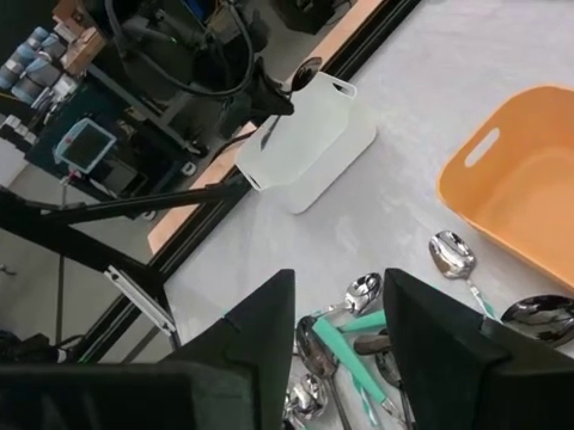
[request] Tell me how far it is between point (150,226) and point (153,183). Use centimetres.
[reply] 31.7 cm.
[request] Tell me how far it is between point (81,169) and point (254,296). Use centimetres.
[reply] 267.0 cm.
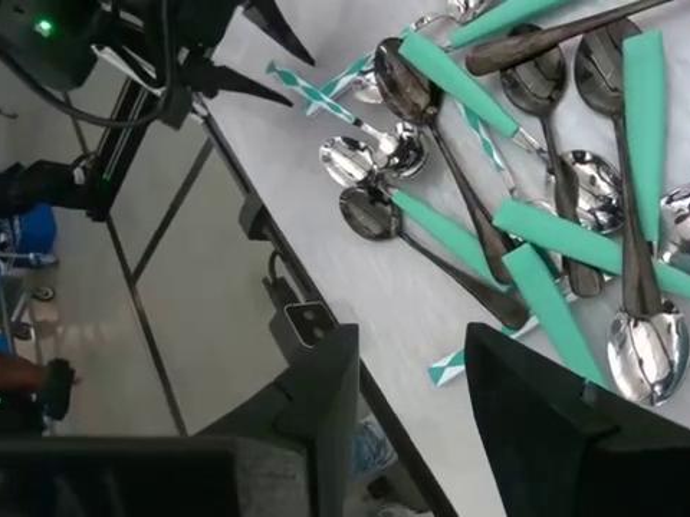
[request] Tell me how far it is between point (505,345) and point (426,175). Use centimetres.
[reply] 26.5 cm.
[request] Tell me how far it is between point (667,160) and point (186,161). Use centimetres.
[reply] 219.5 cm.
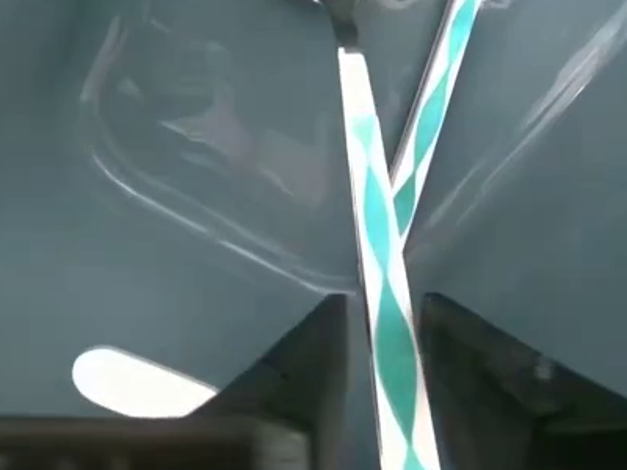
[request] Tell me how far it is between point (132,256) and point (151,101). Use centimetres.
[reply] 4.3 cm.
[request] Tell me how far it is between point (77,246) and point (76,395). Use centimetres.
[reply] 3.6 cm.
